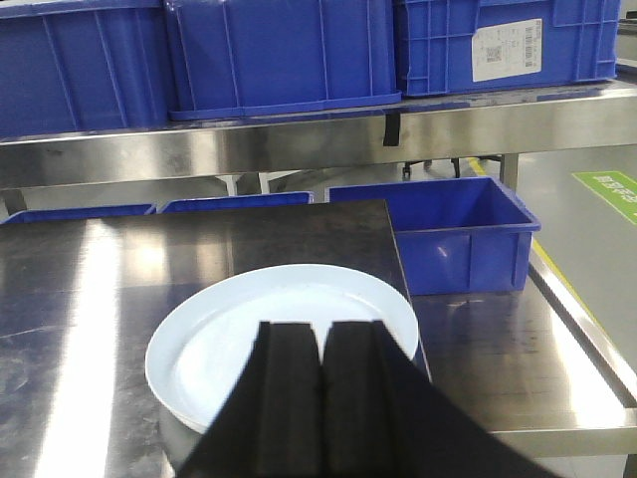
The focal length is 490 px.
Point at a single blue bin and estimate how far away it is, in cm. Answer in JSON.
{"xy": [448, 234], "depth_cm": 108.0}
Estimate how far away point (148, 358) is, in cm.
32.6
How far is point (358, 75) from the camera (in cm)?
73.9
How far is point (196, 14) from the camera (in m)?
0.71
